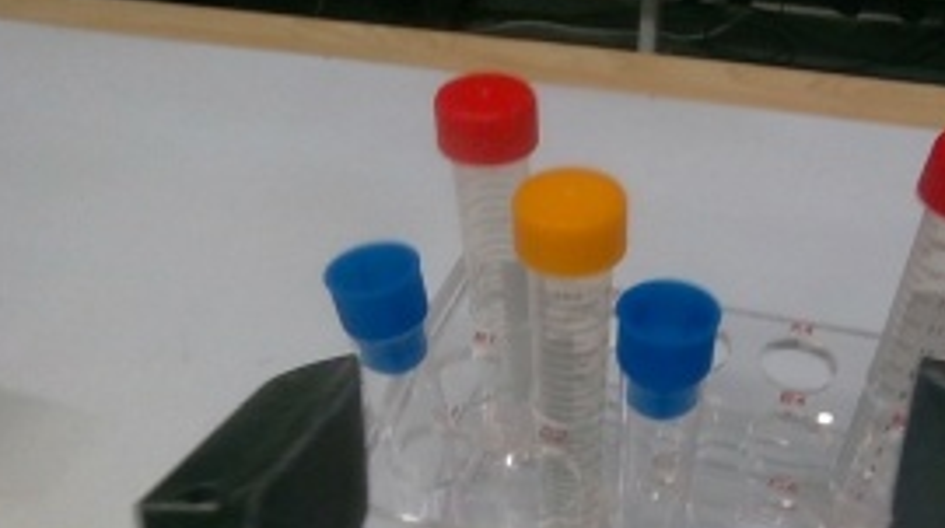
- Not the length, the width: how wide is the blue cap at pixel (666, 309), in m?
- 0.017m.
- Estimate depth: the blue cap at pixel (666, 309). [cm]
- 14.0cm.
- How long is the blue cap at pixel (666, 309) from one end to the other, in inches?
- 1.1in.
